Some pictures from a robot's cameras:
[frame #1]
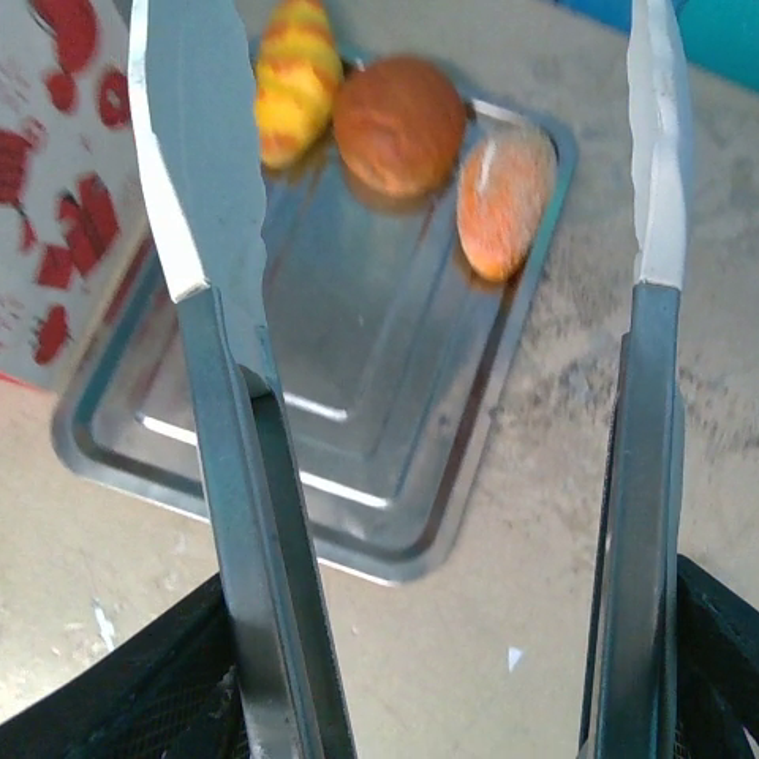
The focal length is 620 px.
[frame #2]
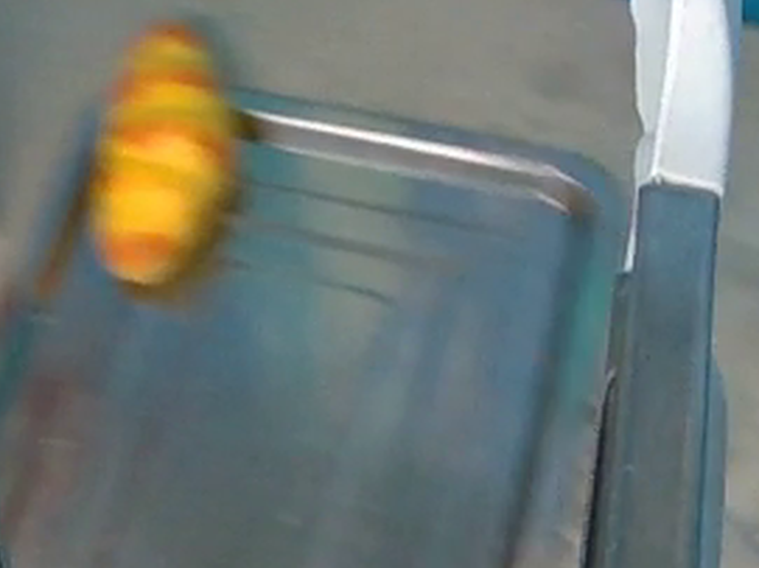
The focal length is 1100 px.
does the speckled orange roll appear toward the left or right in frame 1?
right
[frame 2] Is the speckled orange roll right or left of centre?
left
